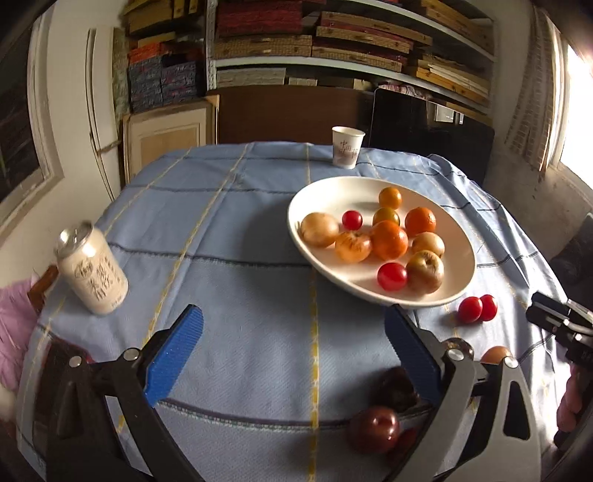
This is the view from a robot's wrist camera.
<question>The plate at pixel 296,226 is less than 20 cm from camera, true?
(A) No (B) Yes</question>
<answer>(A) No</answer>
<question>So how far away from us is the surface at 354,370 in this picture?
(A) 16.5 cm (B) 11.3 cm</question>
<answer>(A) 16.5 cm</answer>
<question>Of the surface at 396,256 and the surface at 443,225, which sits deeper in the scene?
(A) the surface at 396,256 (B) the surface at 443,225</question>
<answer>(B) the surface at 443,225</answer>
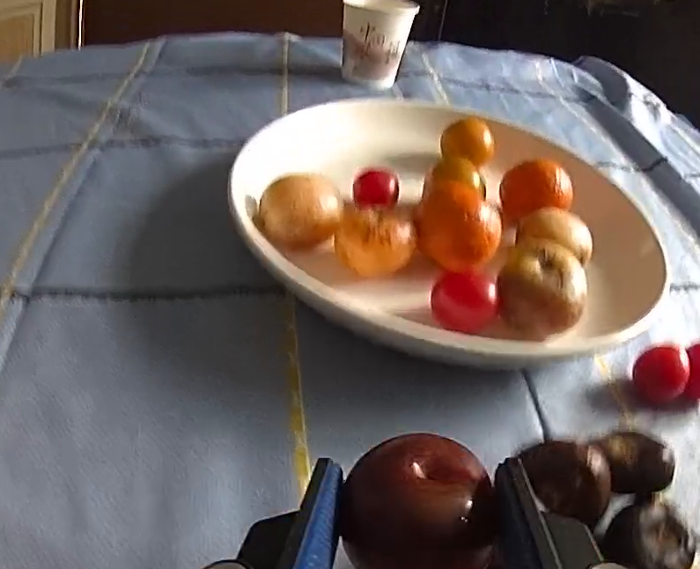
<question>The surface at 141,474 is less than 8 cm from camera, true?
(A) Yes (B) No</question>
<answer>(B) No</answer>
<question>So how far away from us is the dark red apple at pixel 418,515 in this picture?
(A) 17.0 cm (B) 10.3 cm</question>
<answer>(B) 10.3 cm</answer>
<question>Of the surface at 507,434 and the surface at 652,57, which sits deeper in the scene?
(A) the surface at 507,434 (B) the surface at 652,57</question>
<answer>(B) the surface at 652,57</answer>
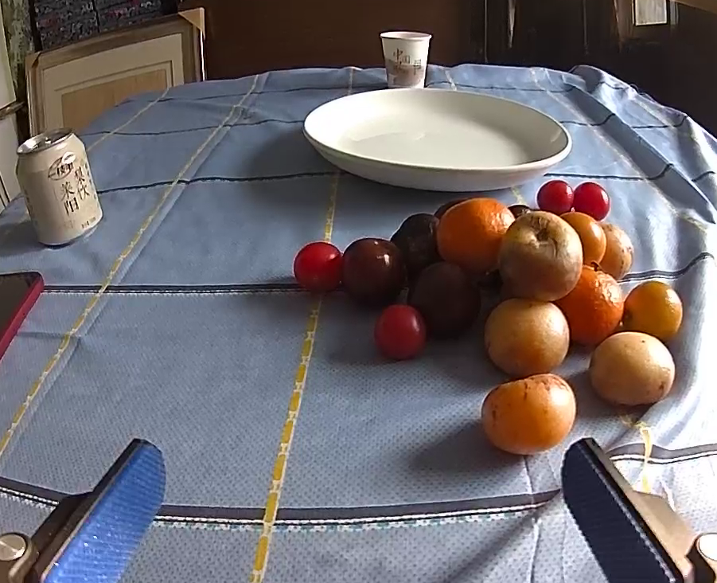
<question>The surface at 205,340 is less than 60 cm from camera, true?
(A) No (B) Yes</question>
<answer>(B) Yes</answer>
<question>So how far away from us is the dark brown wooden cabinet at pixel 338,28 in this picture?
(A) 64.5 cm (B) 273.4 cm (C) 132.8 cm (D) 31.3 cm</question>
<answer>(C) 132.8 cm</answer>
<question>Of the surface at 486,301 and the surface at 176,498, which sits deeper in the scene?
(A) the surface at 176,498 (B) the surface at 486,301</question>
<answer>(B) the surface at 486,301</answer>
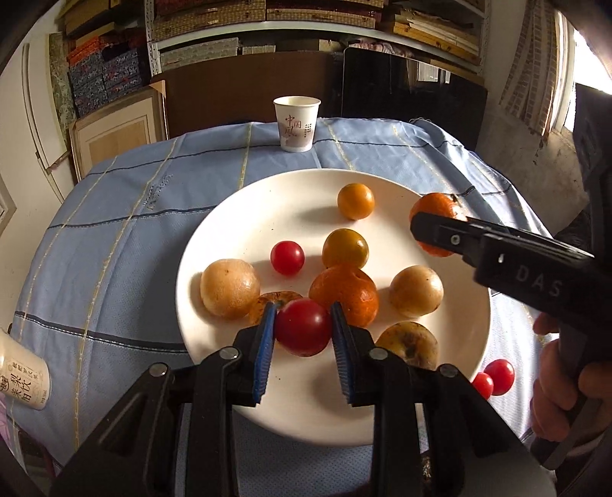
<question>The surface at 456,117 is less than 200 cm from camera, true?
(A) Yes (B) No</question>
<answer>(A) Yes</answer>
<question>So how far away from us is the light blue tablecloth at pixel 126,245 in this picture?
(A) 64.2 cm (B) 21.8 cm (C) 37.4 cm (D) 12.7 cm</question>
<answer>(B) 21.8 cm</answer>
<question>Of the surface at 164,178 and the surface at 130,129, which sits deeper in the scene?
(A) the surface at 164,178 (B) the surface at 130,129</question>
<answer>(B) the surface at 130,129</answer>
